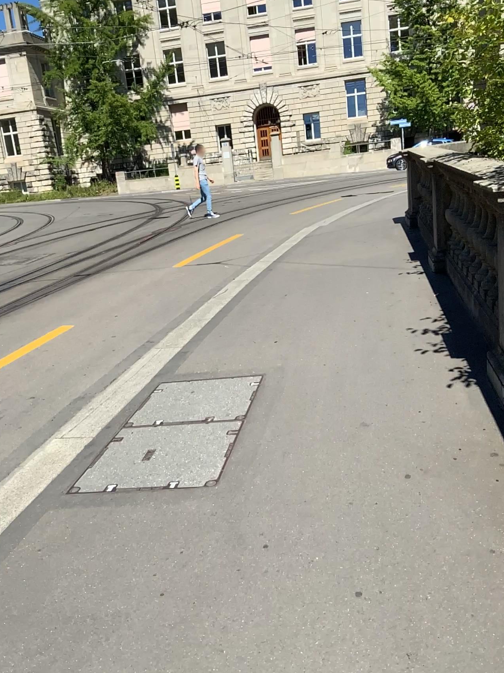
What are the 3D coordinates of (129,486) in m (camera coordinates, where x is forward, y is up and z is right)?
(2.87, -0.68, -0.56)

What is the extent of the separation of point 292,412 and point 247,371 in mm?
767

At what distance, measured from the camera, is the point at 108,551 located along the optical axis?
237cm

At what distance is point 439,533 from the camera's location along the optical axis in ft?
7.17

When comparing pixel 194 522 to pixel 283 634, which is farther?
pixel 194 522

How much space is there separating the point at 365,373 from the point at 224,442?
1037mm

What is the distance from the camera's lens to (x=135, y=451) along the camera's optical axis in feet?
10.6

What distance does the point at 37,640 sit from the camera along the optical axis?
1968mm

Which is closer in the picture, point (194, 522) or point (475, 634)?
point (475, 634)

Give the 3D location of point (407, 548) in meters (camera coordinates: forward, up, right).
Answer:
(2.13, -0.72, 0.52)

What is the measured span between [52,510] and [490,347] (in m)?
2.57

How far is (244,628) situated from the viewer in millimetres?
1885

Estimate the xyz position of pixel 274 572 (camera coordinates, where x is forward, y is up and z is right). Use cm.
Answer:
(212, -79, 7)

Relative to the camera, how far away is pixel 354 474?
2.65 m

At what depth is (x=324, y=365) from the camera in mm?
3952

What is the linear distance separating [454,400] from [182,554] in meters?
1.65

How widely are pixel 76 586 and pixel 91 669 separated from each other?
0.41 m

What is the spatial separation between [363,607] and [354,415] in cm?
139

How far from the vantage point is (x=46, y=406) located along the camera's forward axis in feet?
13.7

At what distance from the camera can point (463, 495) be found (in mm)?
2392
